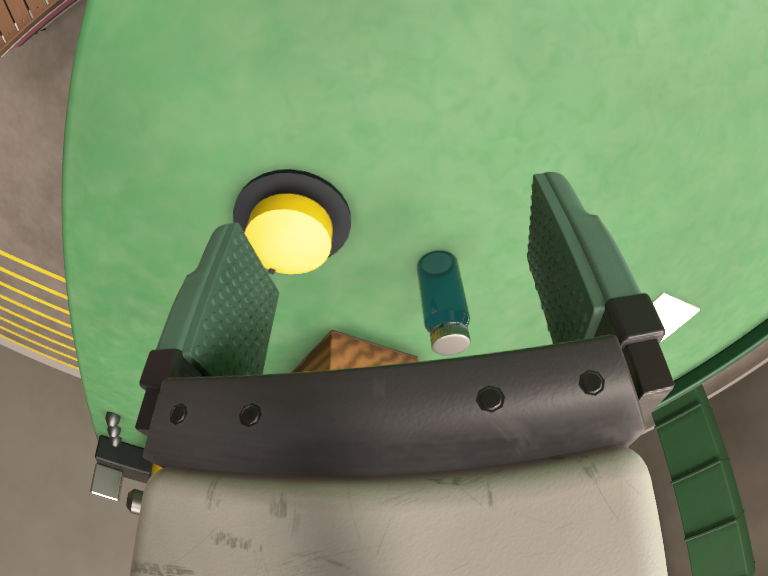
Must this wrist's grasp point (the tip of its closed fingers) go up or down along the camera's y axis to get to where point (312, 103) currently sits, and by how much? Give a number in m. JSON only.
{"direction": "up", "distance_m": 0.163}

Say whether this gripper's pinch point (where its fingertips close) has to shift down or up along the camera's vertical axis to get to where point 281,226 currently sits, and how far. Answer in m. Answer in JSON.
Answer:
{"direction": "up", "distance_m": 0.048}

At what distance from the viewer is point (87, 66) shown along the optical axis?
0.28m

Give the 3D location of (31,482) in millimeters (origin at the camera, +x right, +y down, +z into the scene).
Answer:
(-2717, 1499, 1877)

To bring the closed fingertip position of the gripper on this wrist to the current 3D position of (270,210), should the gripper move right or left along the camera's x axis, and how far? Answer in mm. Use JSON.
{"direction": "left", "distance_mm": 121}

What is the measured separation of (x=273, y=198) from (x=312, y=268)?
97 mm

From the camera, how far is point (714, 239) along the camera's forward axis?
50.4 centimetres

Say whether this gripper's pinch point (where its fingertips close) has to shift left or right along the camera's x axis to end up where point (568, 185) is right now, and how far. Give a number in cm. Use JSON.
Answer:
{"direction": "right", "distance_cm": 5.1}

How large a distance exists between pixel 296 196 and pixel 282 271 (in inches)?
3.75

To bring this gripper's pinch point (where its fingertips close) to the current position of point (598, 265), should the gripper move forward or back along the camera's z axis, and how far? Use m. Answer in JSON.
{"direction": "back", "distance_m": 0.050}

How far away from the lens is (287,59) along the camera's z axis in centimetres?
31.1

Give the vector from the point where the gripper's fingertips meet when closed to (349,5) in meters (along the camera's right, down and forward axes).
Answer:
(-0.032, -0.227, 0.146)

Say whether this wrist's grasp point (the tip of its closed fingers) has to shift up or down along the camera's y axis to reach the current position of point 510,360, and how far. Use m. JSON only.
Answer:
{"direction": "down", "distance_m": 0.029}

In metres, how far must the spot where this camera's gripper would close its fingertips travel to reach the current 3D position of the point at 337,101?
0.28

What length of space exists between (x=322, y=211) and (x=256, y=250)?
0.09 m

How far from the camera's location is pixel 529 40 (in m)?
0.30

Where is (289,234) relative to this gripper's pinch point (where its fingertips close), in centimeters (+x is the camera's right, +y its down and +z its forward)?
(-10.2, -4.0, 27.4)

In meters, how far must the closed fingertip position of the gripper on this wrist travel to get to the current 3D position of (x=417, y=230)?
0.36

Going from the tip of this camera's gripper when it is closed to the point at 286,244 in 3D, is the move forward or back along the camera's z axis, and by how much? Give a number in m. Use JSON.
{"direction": "forward", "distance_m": 0.282}

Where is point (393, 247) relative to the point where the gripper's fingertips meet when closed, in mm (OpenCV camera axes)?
(10, -36, 373)
